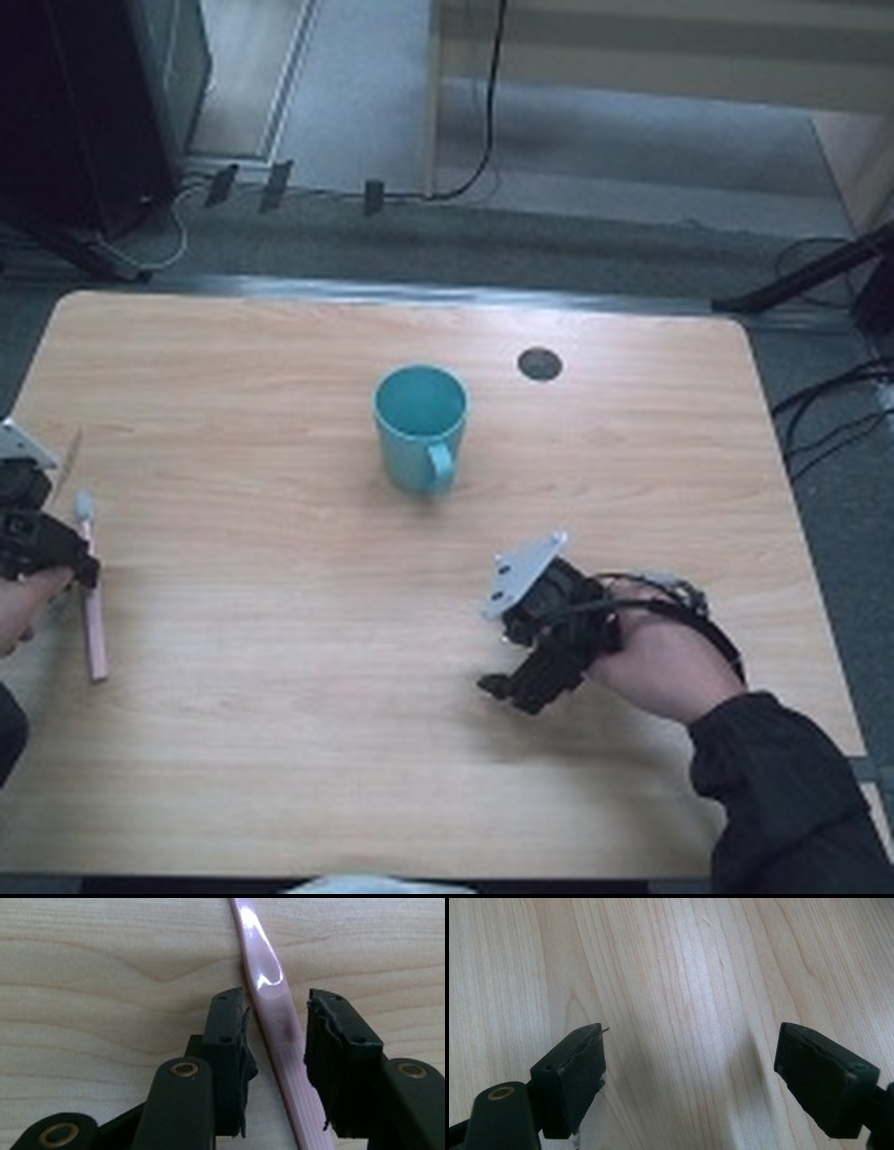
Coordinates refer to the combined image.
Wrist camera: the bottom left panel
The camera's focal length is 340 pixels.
- Less than 20 cm between the lens and the point at [61, 998]?
- yes
- Give me the depth of the pink toothbrush at [271, 993]. Give it in cm.
- 11.2 cm
- From this vantage point, how far off is the point at [62, 917]? Give it in cm.
- 10.4 cm
- Figure out whether the point at [333, 1113] or the point at [103, 965] is nearer the camera.
- the point at [333, 1113]
- Tell me how far into the scene the point at [97, 964] sits, measured from the camera. Give it in cm.
- 10.8 cm
- Compute the depth of the point at [316, 1096] in camera coordinates. Give it in cm.
- 11.0 cm
- What's the range from the camera to the point at [59, 1009]? Give it in cm.
- 10.9 cm
